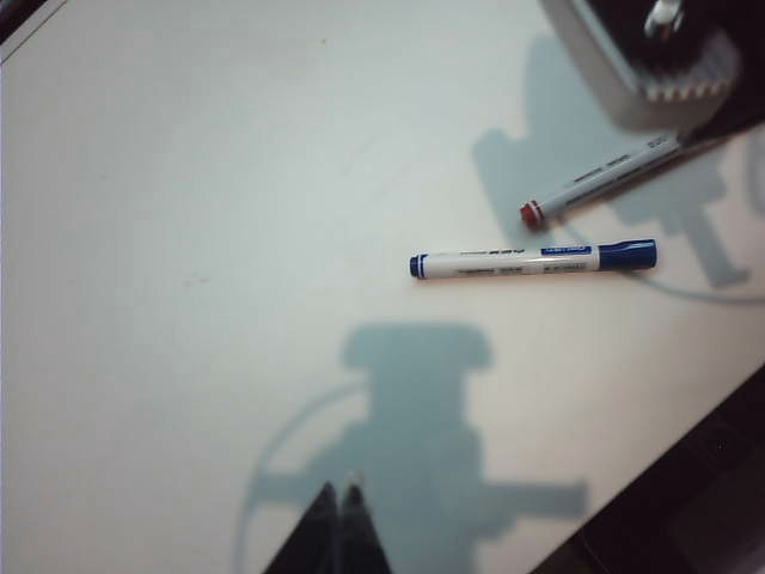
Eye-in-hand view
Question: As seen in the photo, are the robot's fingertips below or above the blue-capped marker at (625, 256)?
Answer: Below.

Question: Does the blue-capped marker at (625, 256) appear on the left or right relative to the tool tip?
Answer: Right.

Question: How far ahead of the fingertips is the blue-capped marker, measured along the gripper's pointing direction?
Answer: About 22 centimeters.

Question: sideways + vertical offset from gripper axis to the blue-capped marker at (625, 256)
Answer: Right 14 centimeters, then down 6 centimeters.

